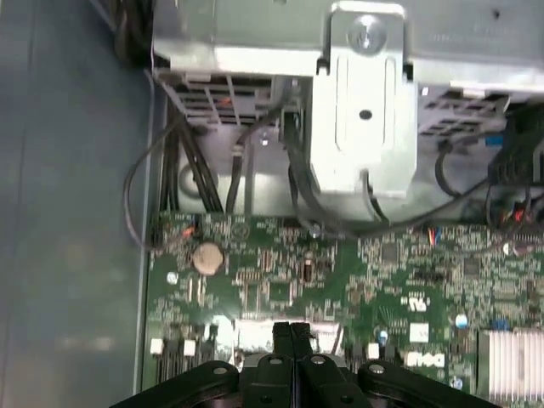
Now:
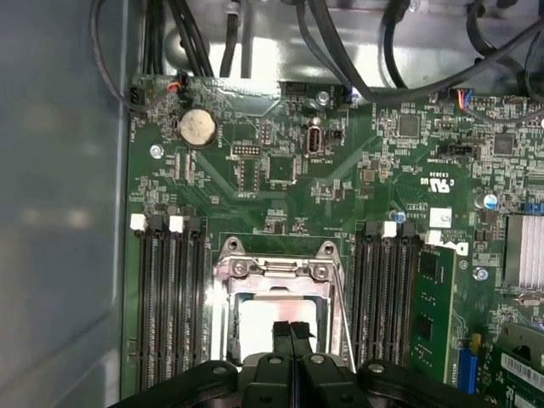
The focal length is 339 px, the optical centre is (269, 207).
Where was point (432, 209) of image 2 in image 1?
[411, 325]
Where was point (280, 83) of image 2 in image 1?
[278, 219]
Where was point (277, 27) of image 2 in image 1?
[275, 164]
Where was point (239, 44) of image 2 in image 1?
[243, 177]
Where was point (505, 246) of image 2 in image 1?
[477, 357]
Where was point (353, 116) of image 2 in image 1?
[341, 245]
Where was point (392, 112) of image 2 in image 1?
[375, 241]
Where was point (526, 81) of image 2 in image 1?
[487, 215]
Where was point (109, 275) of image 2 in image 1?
[129, 392]
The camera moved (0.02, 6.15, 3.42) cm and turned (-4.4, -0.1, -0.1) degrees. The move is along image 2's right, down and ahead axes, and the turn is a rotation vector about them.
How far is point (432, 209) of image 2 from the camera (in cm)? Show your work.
Same point in image 1: (411, 325)
Lens distortion: small
Corrected for the turn = (411, 325) rotated by (4.4, 0.1, 0.1) degrees = (408, 297)
Parallax in y = 297 - 209 = 88 px
Pixels from centre = 297 - 207 = 90 px
Depth = (focal length · move down - pixels from centre · move ahead) / parallax = (339 · 6.15 - 90 · 3.42) / 88 = (2084.85 - 307.8) / 88 = 1777.05 / 88 = 20.2 cm
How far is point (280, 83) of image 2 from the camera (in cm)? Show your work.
Same point in image 1: (278, 219)
Lens distortion: small
Corrected for the turn = (278, 219) rotated by (4.4, 0.1, 0.1) degrees = (279, 193)
Parallax in y = 193 - 83 = 110 px
Pixels from centre = 193 - 207 = -14 px
Depth = (focal length · move down - pixels from centre · move ahead) / parallax = (339 · 6.15 - (-14) · 3.42) / 110 = (2084.85 - (-47.88)) / 110 = 2132.73 / 110 = 19.4 cm
